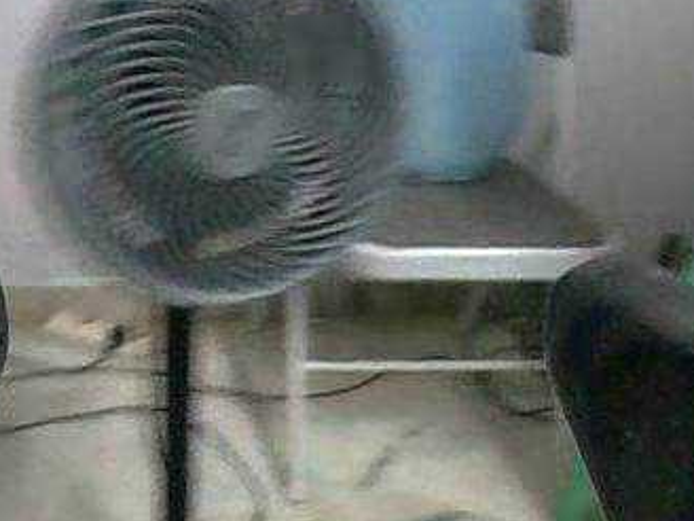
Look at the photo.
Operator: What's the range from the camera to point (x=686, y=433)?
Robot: I'd say 78 millimeters.
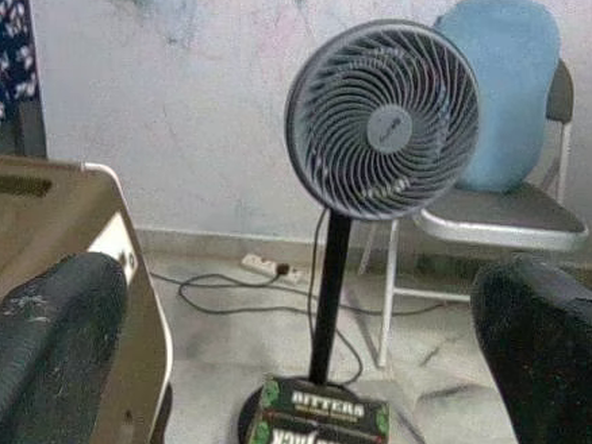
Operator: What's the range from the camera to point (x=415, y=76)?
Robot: I'd say 710 millimeters.
